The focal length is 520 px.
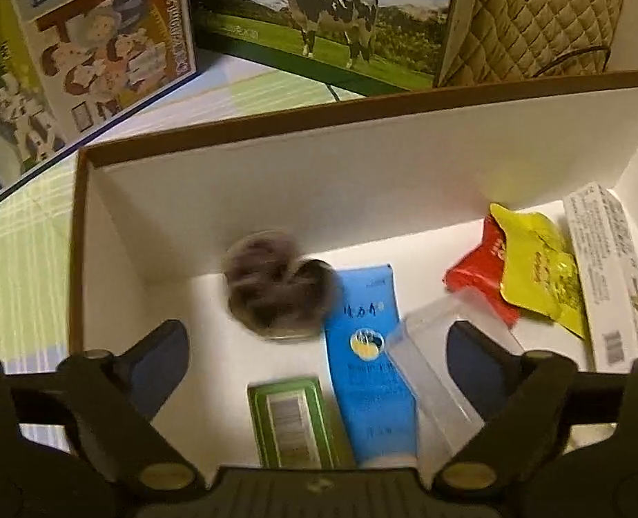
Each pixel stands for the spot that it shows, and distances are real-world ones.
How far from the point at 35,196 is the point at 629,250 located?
401 millimetres

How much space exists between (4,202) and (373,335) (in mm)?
277

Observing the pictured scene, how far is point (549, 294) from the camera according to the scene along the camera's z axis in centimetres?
27.1

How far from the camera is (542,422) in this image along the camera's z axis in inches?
2.93

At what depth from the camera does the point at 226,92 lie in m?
0.40

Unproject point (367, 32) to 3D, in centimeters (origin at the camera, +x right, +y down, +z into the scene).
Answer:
(3.5, -16.3, 34.4)

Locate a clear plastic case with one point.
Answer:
(432, 374)

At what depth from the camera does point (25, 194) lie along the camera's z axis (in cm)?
33.3

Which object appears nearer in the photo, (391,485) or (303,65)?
(391,485)

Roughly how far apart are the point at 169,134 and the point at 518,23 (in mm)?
529

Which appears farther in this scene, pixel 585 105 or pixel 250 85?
pixel 250 85

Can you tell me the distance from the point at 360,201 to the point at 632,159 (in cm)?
21.1

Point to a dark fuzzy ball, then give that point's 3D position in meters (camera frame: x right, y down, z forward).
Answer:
(279, 286), at (-0.020, 0.014, 0.263)

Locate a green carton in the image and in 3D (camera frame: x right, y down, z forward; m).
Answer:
(293, 421), at (-0.010, 0.066, 0.203)

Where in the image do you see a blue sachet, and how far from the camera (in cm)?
[370, 366], 26.5 cm

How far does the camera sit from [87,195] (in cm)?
19.5

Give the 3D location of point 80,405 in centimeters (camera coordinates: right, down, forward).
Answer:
(-4.0, 2.6, 7.8)

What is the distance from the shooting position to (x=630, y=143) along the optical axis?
0.979ft

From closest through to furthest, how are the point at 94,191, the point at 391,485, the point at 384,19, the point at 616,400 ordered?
the point at 391,485 < the point at 616,400 < the point at 94,191 < the point at 384,19

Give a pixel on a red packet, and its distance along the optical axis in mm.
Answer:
[473,273], 280 mm

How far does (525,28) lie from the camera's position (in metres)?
0.57

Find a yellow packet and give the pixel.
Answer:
[538, 273]

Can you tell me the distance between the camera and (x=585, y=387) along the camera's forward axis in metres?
0.09
